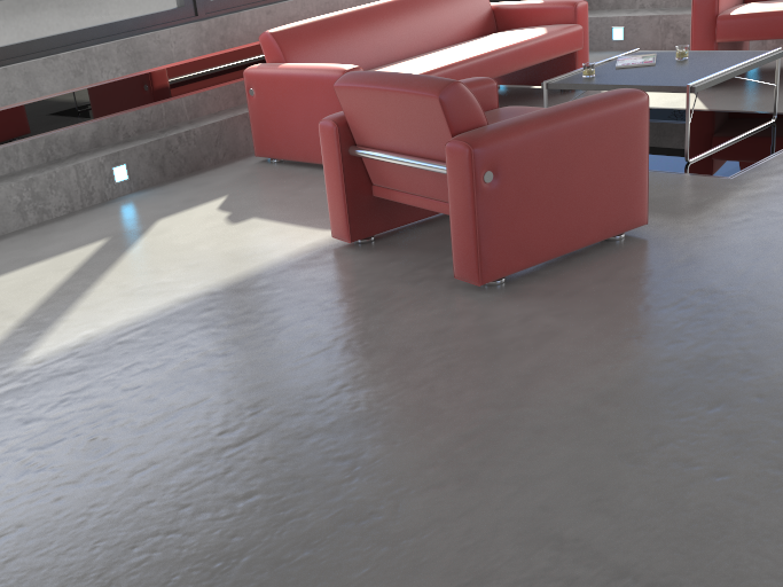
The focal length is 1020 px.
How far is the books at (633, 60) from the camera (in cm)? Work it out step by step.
Endpoints: (616, 62), (656, 58)
Physical size ≈ 25.3 cm
Size in the image = √((656 - 616)² + (62 - 58)²) = 40 px
Distance = focal length × physical size / size in the image = 1020 × 25.3 / 40 = 645.1 cm
